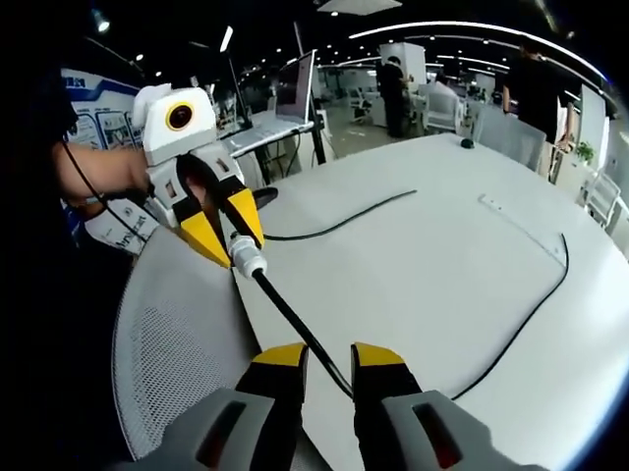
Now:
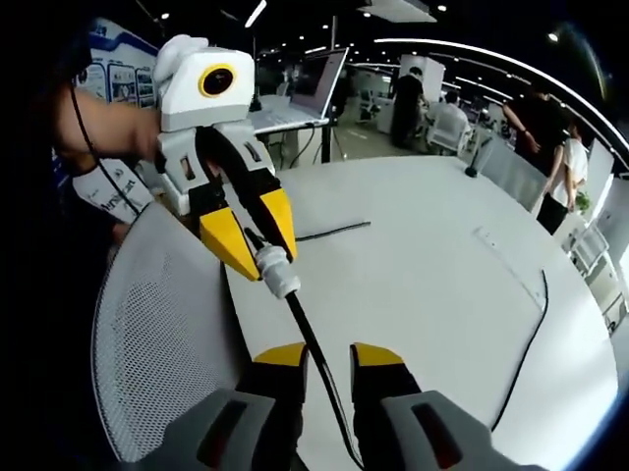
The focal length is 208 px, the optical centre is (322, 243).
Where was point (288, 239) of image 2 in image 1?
[254, 228]
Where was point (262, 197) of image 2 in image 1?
[230, 199]
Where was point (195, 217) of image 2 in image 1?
[180, 226]
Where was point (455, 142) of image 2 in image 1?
[451, 121]
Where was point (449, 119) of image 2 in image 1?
[439, 98]
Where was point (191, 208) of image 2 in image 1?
[177, 220]
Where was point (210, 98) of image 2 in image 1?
[179, 131]
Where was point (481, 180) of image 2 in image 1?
[479, 149]
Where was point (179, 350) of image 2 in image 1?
[194, 355]
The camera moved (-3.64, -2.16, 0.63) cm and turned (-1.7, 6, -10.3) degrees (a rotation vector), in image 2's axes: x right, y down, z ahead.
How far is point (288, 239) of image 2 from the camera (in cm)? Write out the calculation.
Same point in image 1: (254, 228)
Lens distortion: small
With the camera's turn undone = (254, 228) rotated by (1.7, -6, 10.3) degrees = (233, 207)
Shift in x = 233 - 288 = -55 px
Pixels from centre = 233 - 322 = -89 px
Depth = (focal length * move right - pixels from centre * move ahead) / shift = (208 * (-3.64) - (-89) * 0.63) / (-55) = (-757.12 - (-56.07)) / (-55) = -701.05 / (-55) = 12.7 cm
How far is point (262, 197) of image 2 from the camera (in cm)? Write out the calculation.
Same point in image 1: (230, 199)
Lens distortion: too large to triangulate
Depth by eye ≈ 13.4 cm
